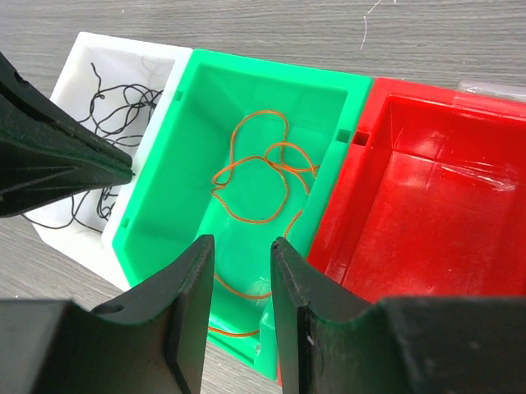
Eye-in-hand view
- Left or right: which way does the red rectangular plastic bin near (463, 213) travel to reach the white rectangular plastic bin near (131, 61) in this shot?
- left
- Up or down in the image: which way must the red rectangular plastic bin near (463, 213) move to reach the white rectangular plastic bin near (131, 61)?
- up
- Moving the gripper 10 centimetres ahead, are its fingertips carried past the red rectangular plastic bin near (463, 213)?
- yes
